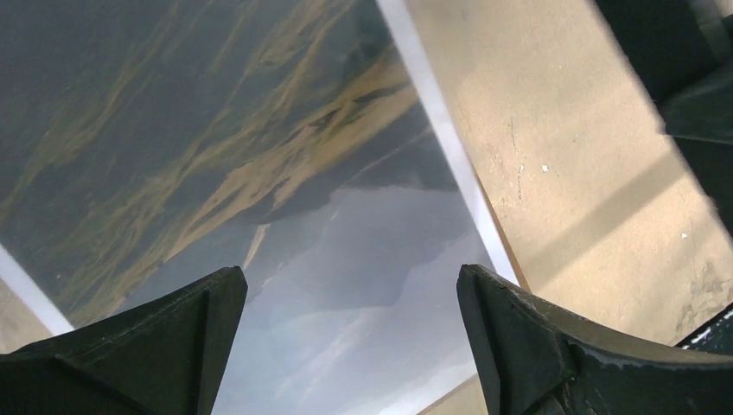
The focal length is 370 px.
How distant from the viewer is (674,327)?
1.174 ft

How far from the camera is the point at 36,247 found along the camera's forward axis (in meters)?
0.24

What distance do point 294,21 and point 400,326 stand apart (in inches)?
9.35

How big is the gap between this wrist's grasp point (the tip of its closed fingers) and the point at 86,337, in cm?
8.8

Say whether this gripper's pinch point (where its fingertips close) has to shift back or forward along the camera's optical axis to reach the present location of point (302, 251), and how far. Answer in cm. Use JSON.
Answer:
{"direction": "forward", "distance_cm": 12.4}

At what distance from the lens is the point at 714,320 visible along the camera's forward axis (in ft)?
1.20

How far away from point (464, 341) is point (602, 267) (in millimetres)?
143

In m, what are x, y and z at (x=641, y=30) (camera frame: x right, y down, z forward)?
(0.072, -0.048, 0.099)

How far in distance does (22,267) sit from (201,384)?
21.5cm

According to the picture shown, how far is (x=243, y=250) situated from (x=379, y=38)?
17.8 centimetres

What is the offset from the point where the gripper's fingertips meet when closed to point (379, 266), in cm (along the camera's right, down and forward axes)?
(1.4, 1.8, 13.8)

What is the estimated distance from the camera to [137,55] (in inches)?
9.11

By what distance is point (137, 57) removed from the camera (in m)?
0.23

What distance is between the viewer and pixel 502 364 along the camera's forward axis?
110mm

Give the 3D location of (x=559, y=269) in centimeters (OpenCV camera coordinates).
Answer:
(16.3, 5.0, 32.1)

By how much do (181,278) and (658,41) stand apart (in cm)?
27.8

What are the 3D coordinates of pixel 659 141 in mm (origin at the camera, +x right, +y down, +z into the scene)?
(253, -62, 324)

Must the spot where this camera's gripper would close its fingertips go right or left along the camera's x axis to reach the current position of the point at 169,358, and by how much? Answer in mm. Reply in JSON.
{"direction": "left", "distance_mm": 43}

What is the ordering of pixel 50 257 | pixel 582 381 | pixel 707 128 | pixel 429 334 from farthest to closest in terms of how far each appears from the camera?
pixel 429 334 → pixel 50 257 → pixel 707 128 → pixel 582 381

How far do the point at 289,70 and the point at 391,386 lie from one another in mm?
255

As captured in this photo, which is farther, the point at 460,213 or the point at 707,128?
the point at 460,213

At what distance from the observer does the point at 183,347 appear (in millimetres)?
100

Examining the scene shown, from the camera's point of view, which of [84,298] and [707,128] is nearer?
[707,128]

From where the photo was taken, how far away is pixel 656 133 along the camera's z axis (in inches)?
12.69

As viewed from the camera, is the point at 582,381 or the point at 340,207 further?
the point at 340,207

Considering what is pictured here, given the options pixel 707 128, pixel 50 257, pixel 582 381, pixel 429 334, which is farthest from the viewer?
pixel 429 334

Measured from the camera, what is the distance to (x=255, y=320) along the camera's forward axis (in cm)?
27.2
